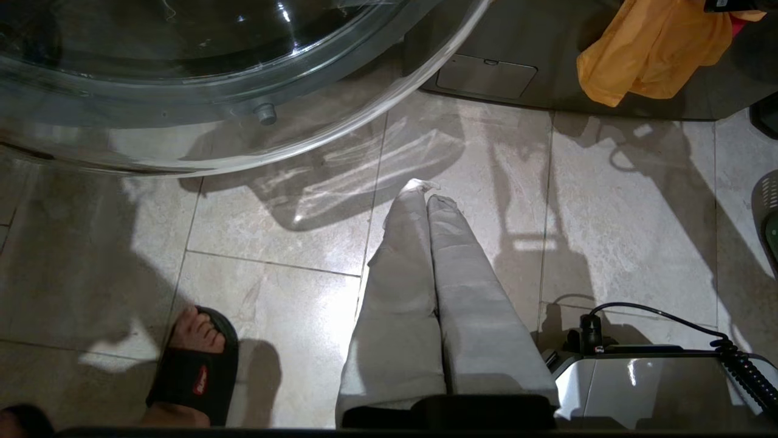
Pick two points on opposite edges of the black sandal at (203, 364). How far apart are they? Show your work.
Actual size ≈ 12.5 cm
Opposite edges: (163, 352), (236, 374)
Apparent size = √((236 - 163)² + (374 - 352)²) = 76 px
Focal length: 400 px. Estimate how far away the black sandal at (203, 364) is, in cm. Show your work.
Depth = focal length · actual size / apparent size = 400 · 12.5 / 76 = 65.8 cm
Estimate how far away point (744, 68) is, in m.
0.626
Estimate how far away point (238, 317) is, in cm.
72.8
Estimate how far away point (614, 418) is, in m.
0.458
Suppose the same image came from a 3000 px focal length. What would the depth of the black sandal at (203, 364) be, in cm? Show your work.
Depth = focal length · actual size / apparent size = 3000 · 12.5 / 76 = 493.4 cm
